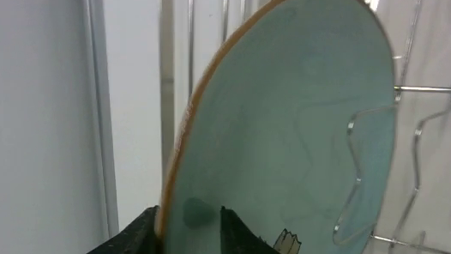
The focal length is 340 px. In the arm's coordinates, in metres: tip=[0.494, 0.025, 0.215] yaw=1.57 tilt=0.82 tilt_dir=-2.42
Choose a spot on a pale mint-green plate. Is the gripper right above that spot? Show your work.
Pale mint-green plate: pixel (264, 154)
Going straight down, the gripper lands at: (317, 148)
Gap right in the image ≈ 0.018 m (measured in the arm's xy plane; from this camera angle, the point appears left of the landing spot)
Gap up in the image ≈ 0.025 m
Image right, in the arm's axes = (cos(yaw), sin(yaw)) = (cos(1.57), sin(1.57)) = (0.001, 1.000)
Image up, in the arm's axes = (-sin(yaw), cos(yaw)) = (-1.000, 0.001)
Move = gap right × image right + gap up × image up = 0.018 × (0.001, 1.000) + 0.025 × (-1.000, 0.001) = (-0.025, 0.018) m
New position = tip + move = (0.494, 0.025) + (-0.025, 0.018) = (0.469, 0.043) m
Length of the move = √((-0.025)² + 0.018²) = 0.031 m
Lined up (within 0.02 m)? 0.031 ≥ 0.02, so no
